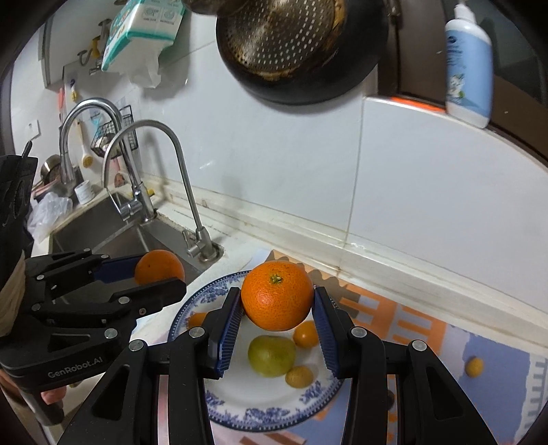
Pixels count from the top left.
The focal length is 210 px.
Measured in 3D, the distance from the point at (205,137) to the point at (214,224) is eighteen centimetres.
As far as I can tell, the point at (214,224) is forty-three centimetres from the camera.
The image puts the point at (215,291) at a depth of twenty-eight centimetres.
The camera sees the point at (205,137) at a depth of thirty-five centimetres.
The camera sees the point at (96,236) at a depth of forty-seven centimetres.
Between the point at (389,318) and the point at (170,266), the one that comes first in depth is the point at (170,266).
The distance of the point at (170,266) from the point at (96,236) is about fifty-eight centimetres.
